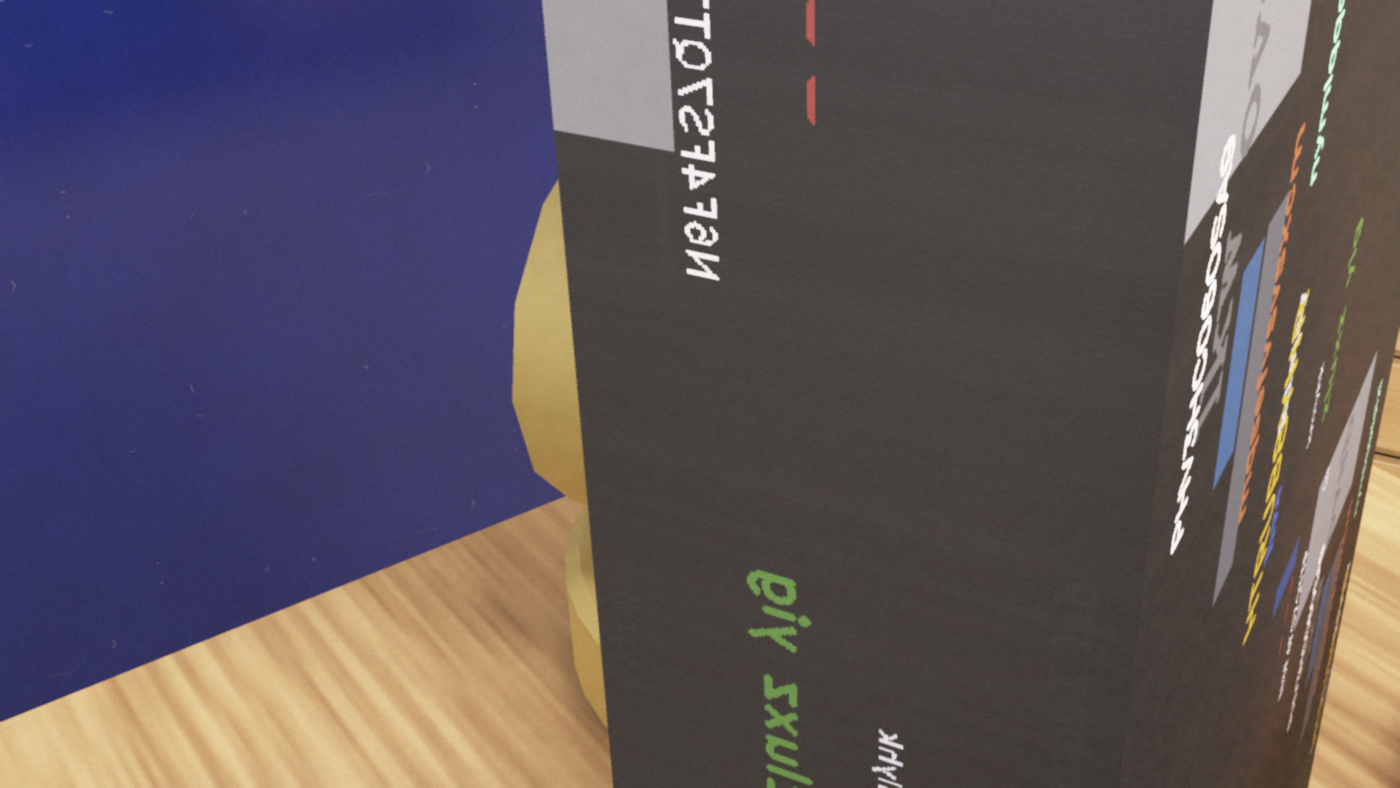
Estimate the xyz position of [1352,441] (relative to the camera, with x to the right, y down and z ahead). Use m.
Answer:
(0.107, 0.008, 0.278)

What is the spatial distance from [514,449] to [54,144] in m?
0.263

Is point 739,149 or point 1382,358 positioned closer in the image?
point 739,149

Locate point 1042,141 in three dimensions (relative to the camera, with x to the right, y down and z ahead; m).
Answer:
(0.025, -0.019, 0.125)

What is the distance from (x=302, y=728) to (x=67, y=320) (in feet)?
0.916

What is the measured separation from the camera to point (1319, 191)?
7.04 inches

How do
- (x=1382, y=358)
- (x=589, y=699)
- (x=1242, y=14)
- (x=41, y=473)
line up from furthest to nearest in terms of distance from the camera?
(x=41, y=473)
(x=589, y=699)
(x=1382, y=358)
(x=1242, y=14)

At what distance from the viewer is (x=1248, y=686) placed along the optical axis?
224 millimetres

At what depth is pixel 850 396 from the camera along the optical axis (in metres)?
0.145

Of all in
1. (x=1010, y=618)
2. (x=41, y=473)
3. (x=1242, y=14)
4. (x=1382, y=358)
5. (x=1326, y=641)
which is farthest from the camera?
(x=41, y=473)

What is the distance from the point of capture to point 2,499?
0.668 metres

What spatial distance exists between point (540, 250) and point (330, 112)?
317 millimetres

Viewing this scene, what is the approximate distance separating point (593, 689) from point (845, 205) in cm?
31.1

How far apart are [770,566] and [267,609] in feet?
2.101

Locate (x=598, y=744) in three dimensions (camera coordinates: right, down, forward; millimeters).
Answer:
(-26, 89, 431)

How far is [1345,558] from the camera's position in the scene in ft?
1.050

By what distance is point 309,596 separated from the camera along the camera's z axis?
772 millimetres

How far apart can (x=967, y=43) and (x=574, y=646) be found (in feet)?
1.105

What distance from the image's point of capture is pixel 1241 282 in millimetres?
148

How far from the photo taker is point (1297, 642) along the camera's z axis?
272 millimetres

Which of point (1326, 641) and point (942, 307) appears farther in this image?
point (1326, 641)

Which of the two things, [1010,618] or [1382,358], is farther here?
[1382,358]

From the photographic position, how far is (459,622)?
475 mm
